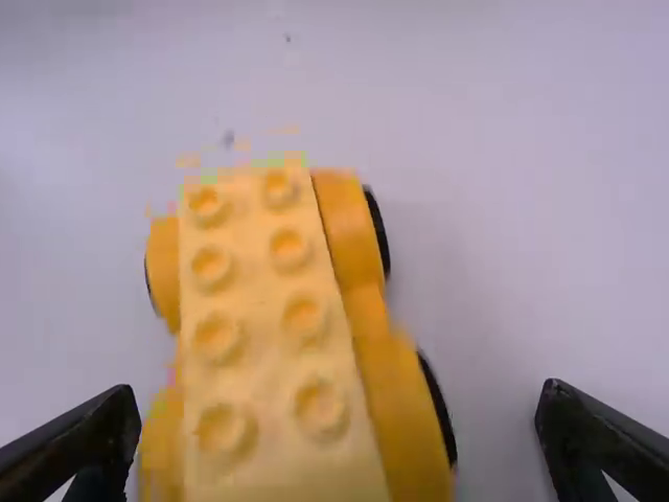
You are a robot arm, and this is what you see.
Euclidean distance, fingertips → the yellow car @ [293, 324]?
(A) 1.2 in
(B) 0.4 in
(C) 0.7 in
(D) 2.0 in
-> (A)
